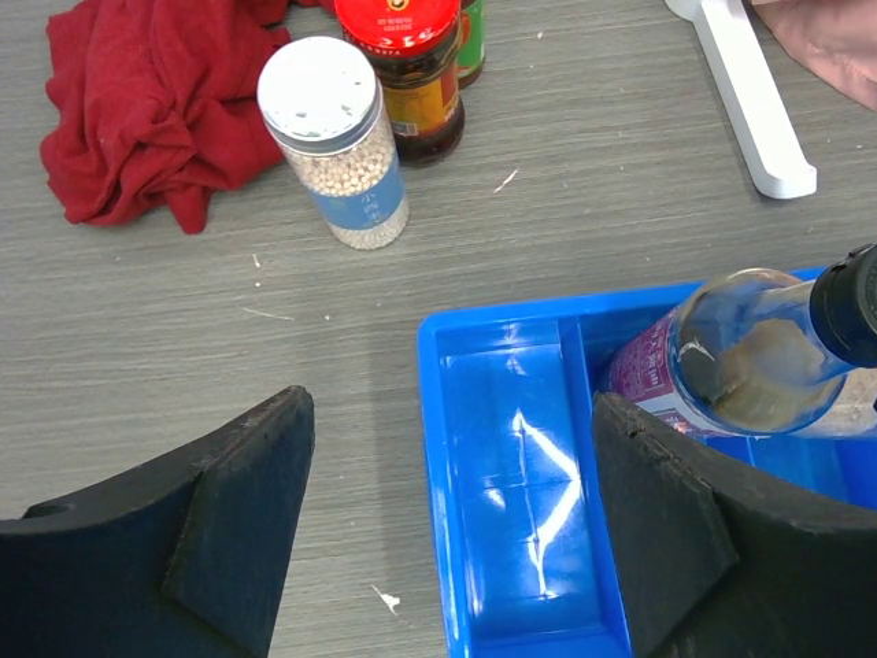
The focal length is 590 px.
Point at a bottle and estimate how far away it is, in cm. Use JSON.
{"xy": [736, 369], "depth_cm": 20.6}
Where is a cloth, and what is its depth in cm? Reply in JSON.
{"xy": [159, 140], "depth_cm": 36.4}
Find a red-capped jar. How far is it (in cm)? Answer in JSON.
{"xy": [406, 30], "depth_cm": 30.0}
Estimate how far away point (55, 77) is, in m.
0.423
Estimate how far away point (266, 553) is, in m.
0.114
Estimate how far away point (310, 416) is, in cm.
14.8
